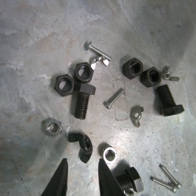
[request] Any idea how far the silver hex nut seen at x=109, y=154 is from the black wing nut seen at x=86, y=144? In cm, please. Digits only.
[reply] 4.1
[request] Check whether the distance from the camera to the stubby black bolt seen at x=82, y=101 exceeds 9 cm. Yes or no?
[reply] Yes
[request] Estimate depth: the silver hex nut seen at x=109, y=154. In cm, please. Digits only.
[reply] 15.2
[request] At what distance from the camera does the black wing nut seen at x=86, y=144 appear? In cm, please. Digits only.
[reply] 13.2
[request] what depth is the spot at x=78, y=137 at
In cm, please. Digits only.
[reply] 13.0
